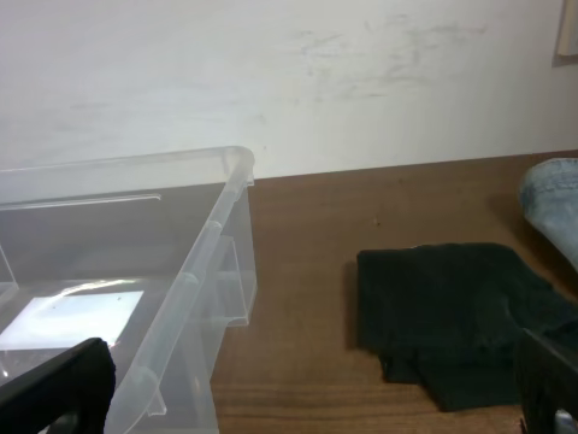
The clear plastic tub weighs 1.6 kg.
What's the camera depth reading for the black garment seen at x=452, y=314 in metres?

about 0.283m

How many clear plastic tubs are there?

one

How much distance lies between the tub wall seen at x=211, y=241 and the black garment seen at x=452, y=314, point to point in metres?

about 0.184m

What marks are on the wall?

faint grey scuffs

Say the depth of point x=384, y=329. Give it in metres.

about 0.286m

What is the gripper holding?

nothing

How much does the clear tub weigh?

The clear tub weighs 1.6 kg.

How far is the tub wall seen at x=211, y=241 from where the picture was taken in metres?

about 0.221m

